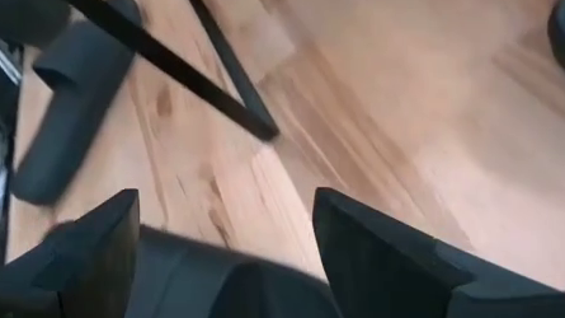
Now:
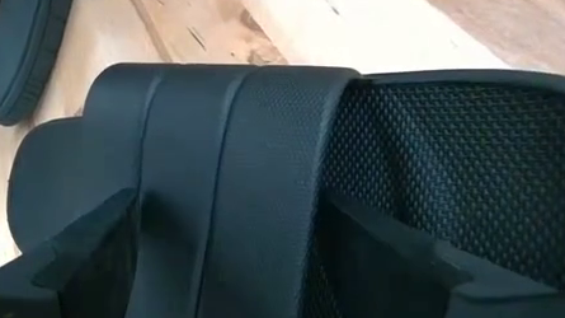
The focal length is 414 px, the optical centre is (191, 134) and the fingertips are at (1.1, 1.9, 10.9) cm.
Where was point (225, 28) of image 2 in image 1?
[199, 184]
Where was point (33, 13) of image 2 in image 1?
[72, 126]
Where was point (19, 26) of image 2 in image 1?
[61, 132]
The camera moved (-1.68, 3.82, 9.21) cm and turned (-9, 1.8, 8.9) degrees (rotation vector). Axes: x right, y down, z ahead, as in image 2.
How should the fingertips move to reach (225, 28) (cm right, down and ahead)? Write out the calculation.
Same point in image 1: (199, 184)
Lens distortion: small
Without the rotation = (199, 184) rotated by (9, -1.8, -8.9) degrees = (189, 118)
Shift in y = 118 − 28 = 90 px
Pixels from centre = 118 − 134 = -16 px
Depth = (focal length × move down − pixels from centre × move ahead) / shift = (414 × 3.82 − (-16) × 9.21) / 90 = (1581.48 − (-147.36)) / 90 = 1728.84 / 90 = 19.2 cm
Right of the camera = (x − centre x) × depth / focal length = (225 − 191) × 19.2 / 414 = 1.6 cm
Down from the camera = (y − centre y) × depth / focal length = (28 − 134) × 19.2 / 414 = -4.9 cm
Offset = (right, down, depth) − fingertips = (1.6, -4.9, 19.2) − (1.1, 1.9, 10.9) = (0.5, -6.8, 8.3) cm
Is that point where the fingertips would close? no
